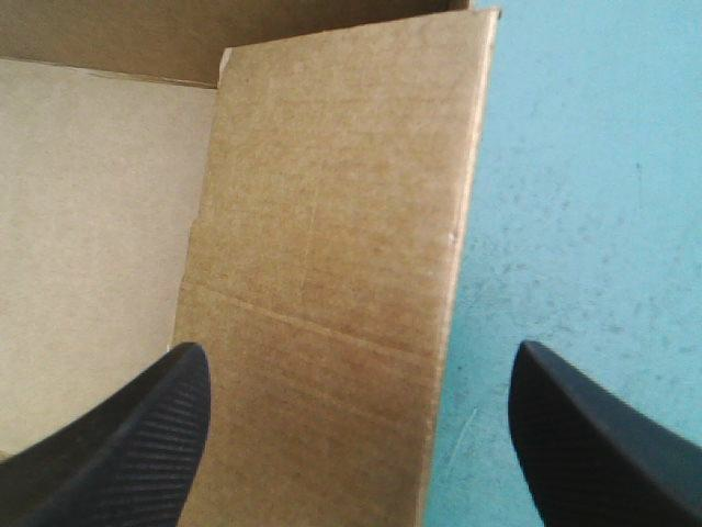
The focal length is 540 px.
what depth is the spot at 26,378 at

24.5 cm

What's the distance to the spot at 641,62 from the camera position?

23.4 cm

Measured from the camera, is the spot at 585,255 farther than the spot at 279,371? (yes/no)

yes

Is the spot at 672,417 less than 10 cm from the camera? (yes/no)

no

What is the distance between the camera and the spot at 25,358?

24.6 cm

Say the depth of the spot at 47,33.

21.5 cm

